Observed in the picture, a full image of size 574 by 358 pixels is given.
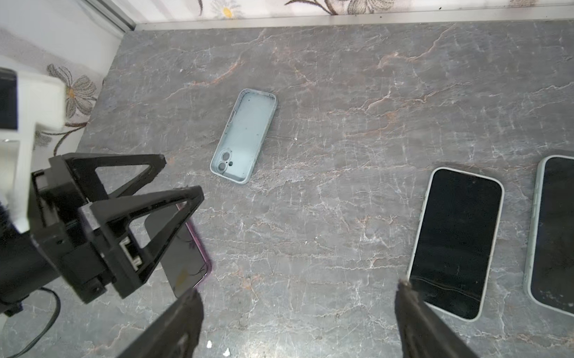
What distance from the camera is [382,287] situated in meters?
0.29

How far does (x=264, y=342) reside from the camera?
32.8cm

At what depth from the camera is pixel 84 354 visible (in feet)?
1.41

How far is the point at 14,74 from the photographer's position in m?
0.14

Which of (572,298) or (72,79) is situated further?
(72,79)

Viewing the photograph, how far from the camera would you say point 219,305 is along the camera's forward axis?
360 millimetres

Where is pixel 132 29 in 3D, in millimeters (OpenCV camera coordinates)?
(-398, -365, 614)

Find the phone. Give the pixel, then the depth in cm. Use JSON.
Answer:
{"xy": [184, 252], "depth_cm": 38.9}

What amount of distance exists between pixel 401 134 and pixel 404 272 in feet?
0.54

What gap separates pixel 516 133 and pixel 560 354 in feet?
0.71

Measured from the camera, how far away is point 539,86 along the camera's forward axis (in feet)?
0.89

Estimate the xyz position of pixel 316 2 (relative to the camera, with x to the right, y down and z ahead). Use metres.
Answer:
(0.054, -0.298, 0.410)

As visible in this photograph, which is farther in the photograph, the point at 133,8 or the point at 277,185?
the point at 133,8

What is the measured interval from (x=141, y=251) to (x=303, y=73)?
32.8 centimetres

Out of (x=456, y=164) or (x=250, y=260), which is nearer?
(x=456, y=164)

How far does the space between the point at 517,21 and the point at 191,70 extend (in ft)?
1.76

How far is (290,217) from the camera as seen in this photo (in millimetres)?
348

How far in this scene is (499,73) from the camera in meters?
0.29
